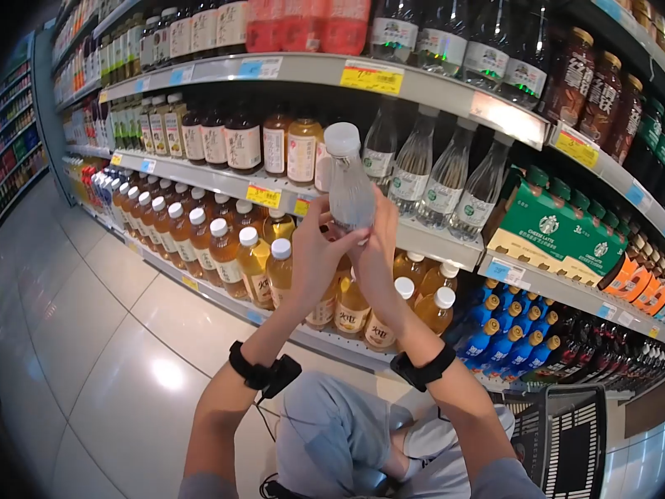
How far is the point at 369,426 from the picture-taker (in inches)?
17.84

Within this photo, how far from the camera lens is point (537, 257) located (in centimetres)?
36.4

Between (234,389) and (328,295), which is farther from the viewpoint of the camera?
(328,295)

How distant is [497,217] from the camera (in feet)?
1.283

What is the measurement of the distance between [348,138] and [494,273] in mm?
376

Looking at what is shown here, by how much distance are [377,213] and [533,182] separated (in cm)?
26.3

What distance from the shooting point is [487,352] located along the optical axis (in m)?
0.501

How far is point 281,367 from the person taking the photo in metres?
0.326

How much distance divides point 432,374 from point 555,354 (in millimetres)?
478

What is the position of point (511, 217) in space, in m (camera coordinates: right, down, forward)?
(0.296, -0.053, 0.346)

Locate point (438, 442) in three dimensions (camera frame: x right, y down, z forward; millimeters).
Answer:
(240, 457, 435)

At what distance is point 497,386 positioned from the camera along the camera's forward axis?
538 mm

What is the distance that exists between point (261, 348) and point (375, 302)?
0.151 metres

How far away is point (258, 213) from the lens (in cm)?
61.0

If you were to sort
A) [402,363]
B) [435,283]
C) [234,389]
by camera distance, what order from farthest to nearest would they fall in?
1. [435,283]
2. [402,363]
3. [234,389]

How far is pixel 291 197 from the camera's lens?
48.3 cm

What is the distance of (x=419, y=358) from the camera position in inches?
11.54

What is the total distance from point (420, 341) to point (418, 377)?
0.058m

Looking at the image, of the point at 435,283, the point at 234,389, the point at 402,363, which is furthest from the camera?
the point at 435,283

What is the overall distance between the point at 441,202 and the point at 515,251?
7.05 inches

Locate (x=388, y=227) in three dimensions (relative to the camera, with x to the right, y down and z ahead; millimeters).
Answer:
(70, -27, 316)

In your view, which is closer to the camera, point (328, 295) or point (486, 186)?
point (486, 186)

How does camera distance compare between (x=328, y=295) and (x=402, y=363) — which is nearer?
(x=402, y=363)
